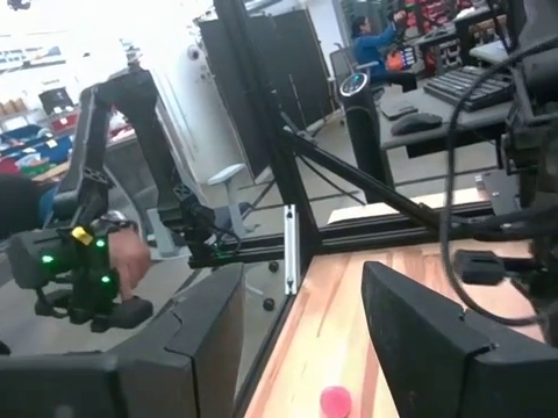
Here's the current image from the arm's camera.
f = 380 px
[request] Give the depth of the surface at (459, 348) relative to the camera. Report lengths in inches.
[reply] 2.4 in
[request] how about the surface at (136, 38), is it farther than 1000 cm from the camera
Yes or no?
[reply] no
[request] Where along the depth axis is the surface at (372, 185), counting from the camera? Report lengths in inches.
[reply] 23.8 in
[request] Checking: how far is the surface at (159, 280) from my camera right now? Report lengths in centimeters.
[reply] 283.8 cm
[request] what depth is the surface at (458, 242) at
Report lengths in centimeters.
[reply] 59.4 cm
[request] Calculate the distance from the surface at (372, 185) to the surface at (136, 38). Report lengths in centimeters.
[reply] 425.6 cm
